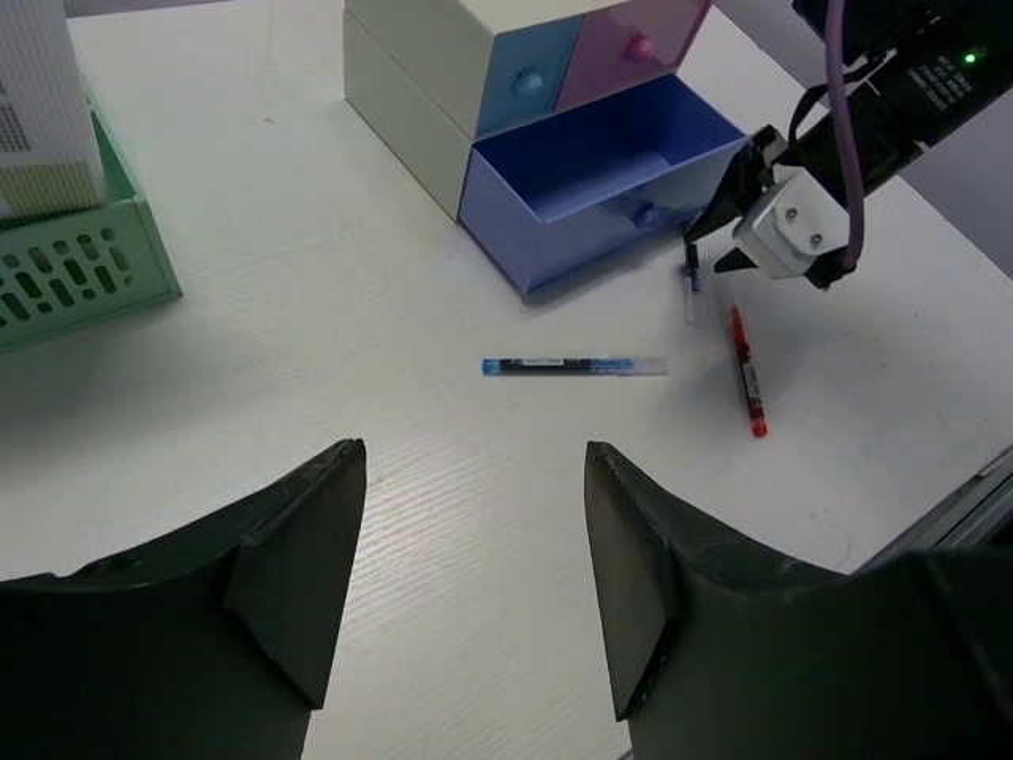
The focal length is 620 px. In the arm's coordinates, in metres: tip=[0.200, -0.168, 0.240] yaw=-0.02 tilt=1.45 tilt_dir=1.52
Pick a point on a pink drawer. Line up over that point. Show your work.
Pink drawer: at (635, 40)
Going straight down, the gripper lands at: (392, 635)
Error right in the image ≈ 0.131 m
Error up in the image ≈ 0.397 m
Image right, in the arm's axes = (cos(yaw), sin(yaw)) = (cos(-0.02), sin(-0.02)) = (1.000, -0.020)
Image up, in the arm's axes = (-sin(yaw), cos(yaw)) = (0.020, 1.000)
Move = error right · image right + error up · image up = 0.131 · (1.000, -0.020) + 0.397 · (0.020, 1.000) = (0.139, 0.394) m
Goal = tip + move = (0.200, -0.168) + (0.139, 0.394) = (0.339, 0.226) m
Length of the move = √(0.139² + 0.394²) = 0.418 m
Lined up to begin with (within 0.02 m)? 0.418 ≥ 0.02, so no
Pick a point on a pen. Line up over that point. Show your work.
Pen: at (624, 364)
Going straight down, the gripper lands at: (392, 635)
Error right in the image ≈ 0.152 m
Error up in the image ≈ 0.193 m
Image right, in the arm's axes = (cos(yaw), sin(yaw)) = (cos(-0.02), sin(-0.02)) = (1.000, -0.020)
Image up, in the arm's axes = (-sin(yaw), cos(yaw)) = (0.020, 1.000)
Move = error right · image right + error up · image up = 0.152 · (1.000, -0.020) + 0.193 · (0.020, 1.000) = (0.156, 0.190) m
Goal = tip + move = (0.200, -0.168) + (0.156, 0.190) = (0.356, 0.022) m
Length of the move = √(0.156² + 0.190²) = 0.246 m
Lined up to begin with (within 0.02 m)? 0.246 ≥ 0.02, so no
